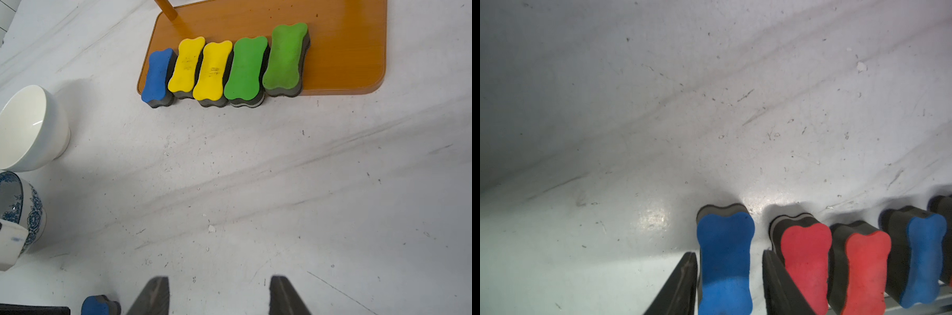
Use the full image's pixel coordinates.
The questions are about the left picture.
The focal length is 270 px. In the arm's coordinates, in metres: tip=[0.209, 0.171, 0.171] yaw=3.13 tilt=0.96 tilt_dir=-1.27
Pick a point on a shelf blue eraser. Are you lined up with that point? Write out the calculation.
Shelf blue eraser: at (158, 76)
Where the gripper would land, going straight down: (295, 279)
Offset right in the picture ≈ -0.138 m
Offset up in the picture ≈ 0.212 m
Picture right, in the arm's axes = (cos(yaw), sin(yaw)) = (cos(3.13), sin(3.13)) = (-1.000, 0.012)
Picture up, in the arm's axes = (-sin(yaw), cos(yaw)) = (-0.012, -1.000)
Move = offset right × picture right + offset up × picture up = -0.138 × (-1.000, 0.012) + 0.212 × (-0.012, -1.000) = (0.135, -0.214) m
Goal = tip + move = (0.209, 0.171) + (0.135, -0.214) = (0.344, -0.043) m
Distance to move = √(0.135² + (-0.214)²) = 0.253 m
Lined up (within 0.02 m)? 0.253 ≥ 0.02, so no
